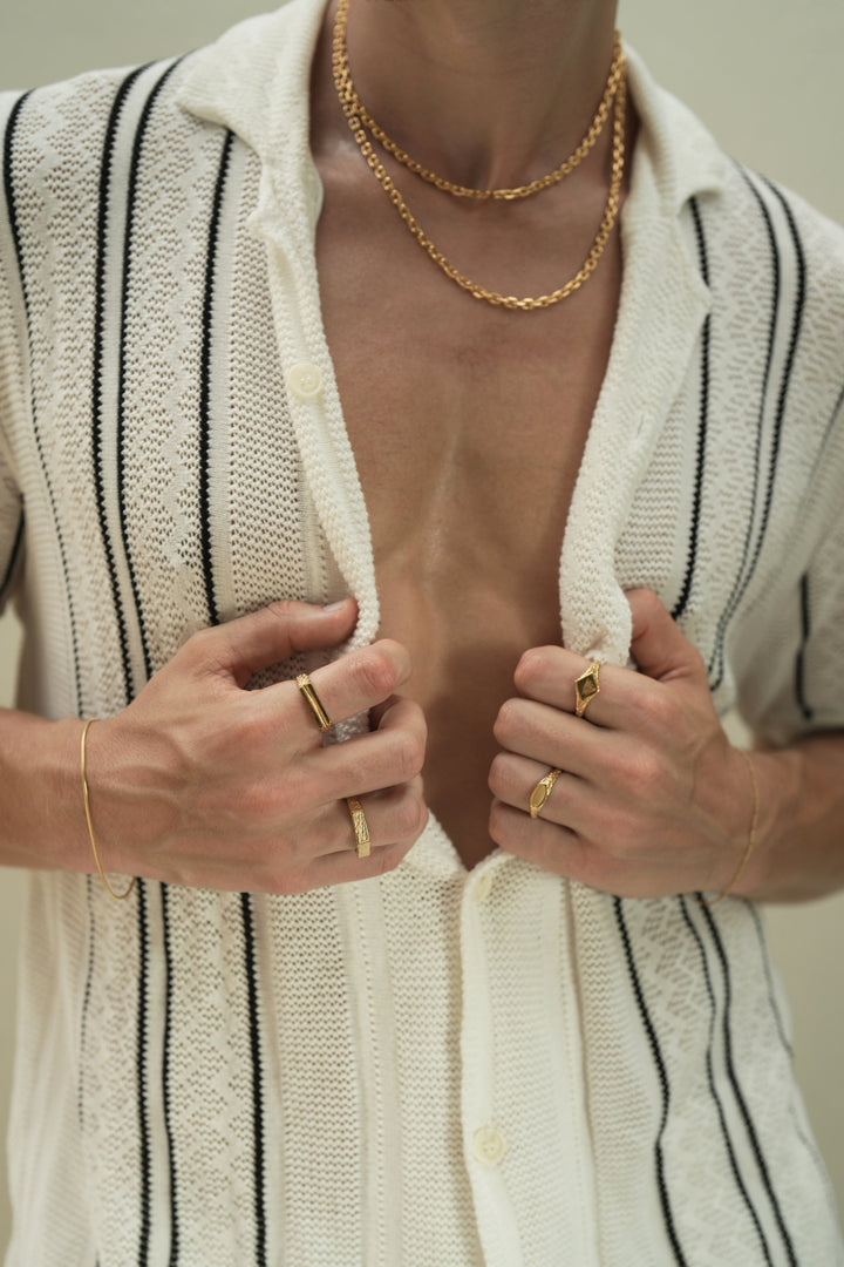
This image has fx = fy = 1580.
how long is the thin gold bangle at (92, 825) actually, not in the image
6.4 centimeters.
